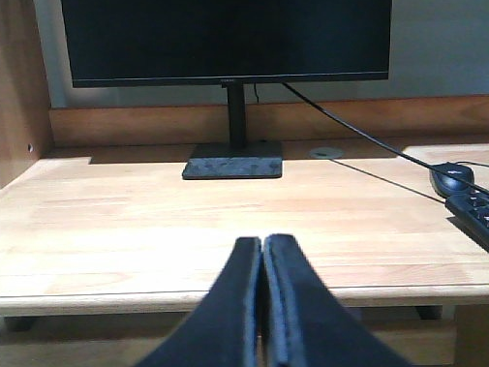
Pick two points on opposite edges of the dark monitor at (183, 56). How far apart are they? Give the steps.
Physical size ≈ 53.7 cm
Edge pixels: (69, 56), (388, 56)
Size in pixels = 388 − 69 = 319 px
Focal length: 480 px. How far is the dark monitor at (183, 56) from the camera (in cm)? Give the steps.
Distance = focal length × physical size ÷ size in pixels = 480 × 53.7 ÷ 319 = 80.8 cm
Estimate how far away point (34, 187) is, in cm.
81.4
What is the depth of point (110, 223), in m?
0.683
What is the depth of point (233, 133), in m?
0.951
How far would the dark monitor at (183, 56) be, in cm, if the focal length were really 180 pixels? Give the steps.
Distance = focal length × physical size ÷ size in pixels = 180 × 53.7 ÷ 319 = 30.3 cm
